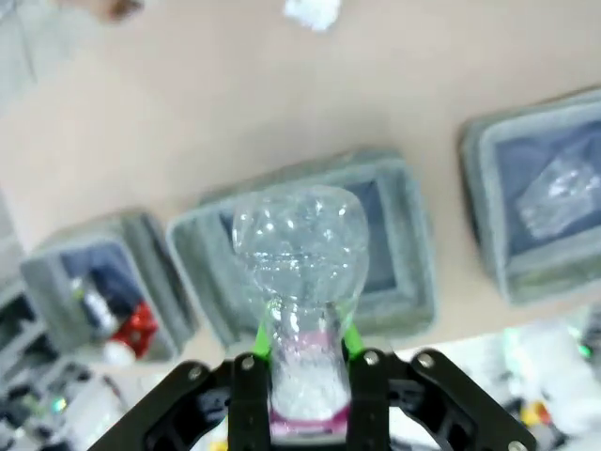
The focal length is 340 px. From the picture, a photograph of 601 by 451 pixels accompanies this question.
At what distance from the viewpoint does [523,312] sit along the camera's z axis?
43.9cm

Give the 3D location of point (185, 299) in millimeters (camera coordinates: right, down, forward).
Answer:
(-172, 99, 508)

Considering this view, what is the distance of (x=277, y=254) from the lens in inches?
4.80

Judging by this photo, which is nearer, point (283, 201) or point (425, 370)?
point (425, 370)

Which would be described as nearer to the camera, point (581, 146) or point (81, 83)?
point (581, 146)

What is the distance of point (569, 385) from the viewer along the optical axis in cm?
42.0

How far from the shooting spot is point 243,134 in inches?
16.25

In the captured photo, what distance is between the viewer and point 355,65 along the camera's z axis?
363 mm

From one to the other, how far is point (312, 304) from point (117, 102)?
450 mm

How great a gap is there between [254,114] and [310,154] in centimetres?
8.4

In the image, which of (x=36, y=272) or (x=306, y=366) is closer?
(x=306, y=366)

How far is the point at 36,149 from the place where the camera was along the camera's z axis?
467mm

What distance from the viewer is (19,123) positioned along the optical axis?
0.454 metres

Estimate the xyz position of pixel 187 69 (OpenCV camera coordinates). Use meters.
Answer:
(-0.140, -0.212, 0.391)

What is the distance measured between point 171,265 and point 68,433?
2198mm

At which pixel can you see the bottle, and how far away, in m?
(300, 254), 0.121 m

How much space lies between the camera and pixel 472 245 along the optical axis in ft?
1.367

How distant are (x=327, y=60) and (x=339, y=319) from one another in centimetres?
34.0
